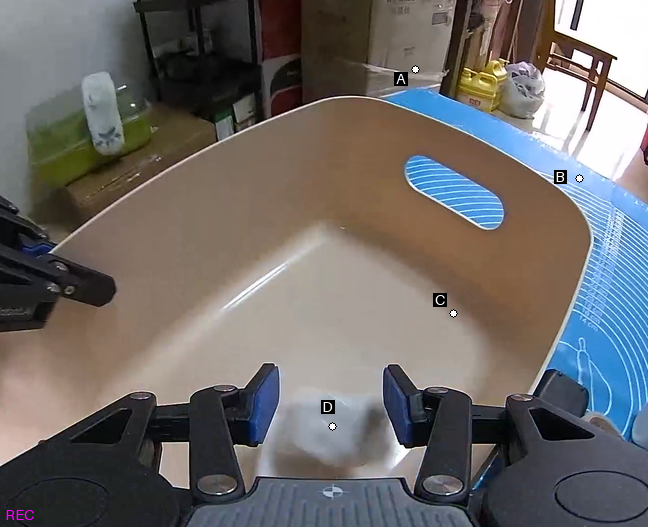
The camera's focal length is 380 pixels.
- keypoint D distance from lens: 21.2 cm.
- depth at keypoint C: 28.2 cm.
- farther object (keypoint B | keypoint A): Keypoint A.
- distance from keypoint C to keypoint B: 32.0 cm.
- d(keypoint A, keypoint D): 106.4 cm.
